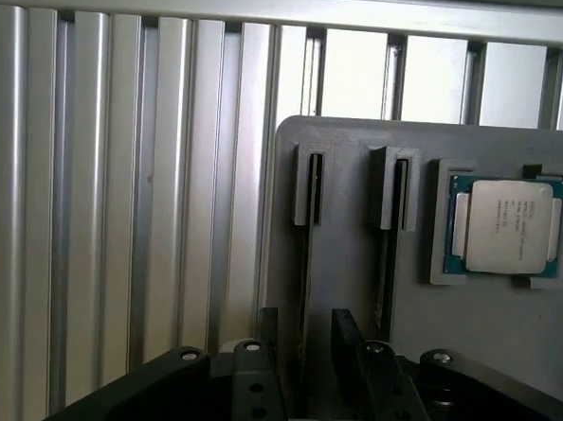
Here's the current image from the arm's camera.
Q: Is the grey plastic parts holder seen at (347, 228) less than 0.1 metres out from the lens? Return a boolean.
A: false
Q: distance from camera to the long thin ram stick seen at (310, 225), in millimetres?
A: about 154 millimetres
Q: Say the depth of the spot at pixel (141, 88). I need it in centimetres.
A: about 18.2 centimetres
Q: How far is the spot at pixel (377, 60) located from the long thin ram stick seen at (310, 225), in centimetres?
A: about 9.2 centimetres
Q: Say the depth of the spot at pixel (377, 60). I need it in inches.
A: about 7.2 inches
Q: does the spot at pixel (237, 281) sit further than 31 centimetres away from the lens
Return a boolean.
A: false
